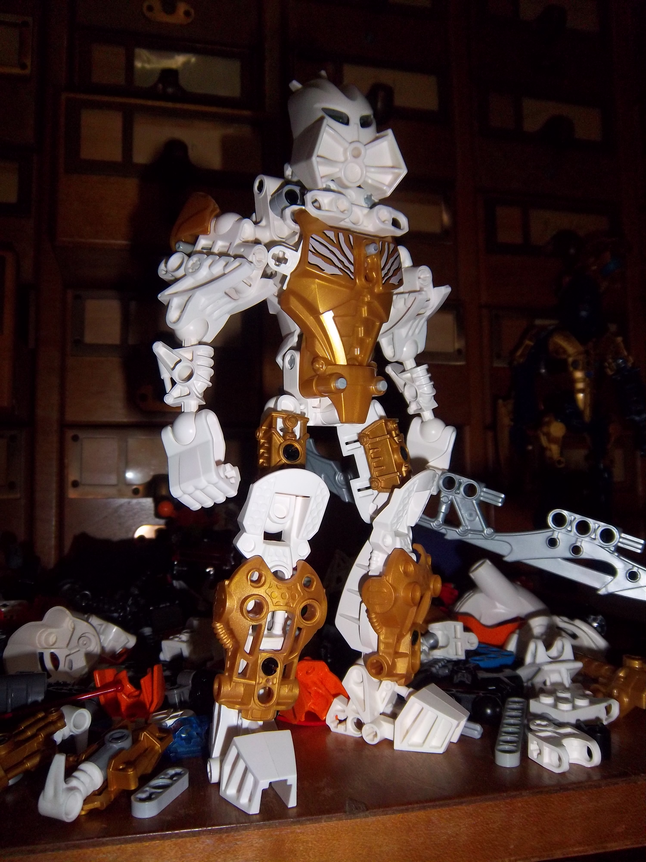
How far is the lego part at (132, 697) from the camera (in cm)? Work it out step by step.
Edge pixels: (96, 687), (165, 687)
Real size ≈ 2.4 cm
Size in the image = 165 - 96 = 69 px
Focal length ≈ 700 px
Distance from the camera = focal length · real size / size in the image = 700 · 2.4 / 69 = 24.3 cm
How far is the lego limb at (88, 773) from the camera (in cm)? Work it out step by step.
Edge pixels: (120, 728), (53, 817)
Real size ≈ 3.0 cm
Size in the image = √((120 - 53)² + (817 - 728)²) = 111 px
Distance from the camera = focal length · real size / size in the image = 700 · 3.0 / 111 = 18.9 cm
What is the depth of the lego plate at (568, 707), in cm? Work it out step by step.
Edge pixels: (529, 704), (619, 704)
Real size ≈ 3.1 cm
Size in the image = 619 - 529 = 90 px
Distance from the camera = focal length · real size / size in the image = 700 · 3.1 / 90 = 24.1 cm
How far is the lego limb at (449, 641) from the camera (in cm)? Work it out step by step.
Edge pixels: (421, 641), (478, 641)
Real size ≈ 2.3 cm
Size in the image = 478 - 421 = 57 px
Distance from the camera = focal length · real size / size in the image = 700 · 2.3 / 57 = 28.2 cm
